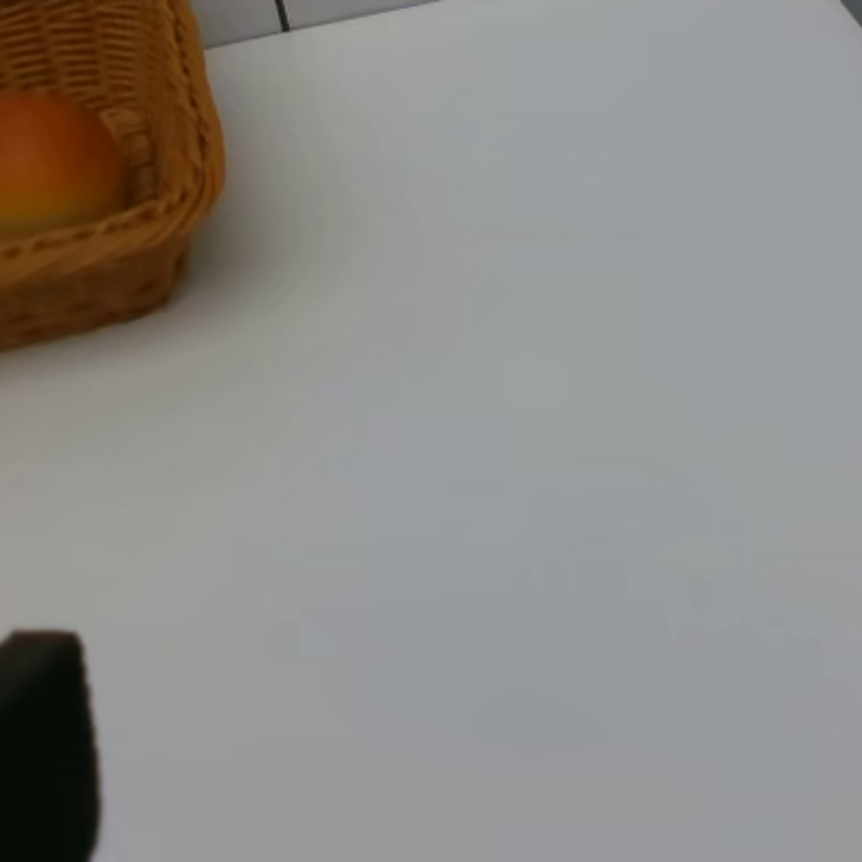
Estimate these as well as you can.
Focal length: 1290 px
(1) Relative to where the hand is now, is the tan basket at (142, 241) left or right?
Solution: Left.
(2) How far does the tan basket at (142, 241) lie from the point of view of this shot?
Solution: 19.0 in.
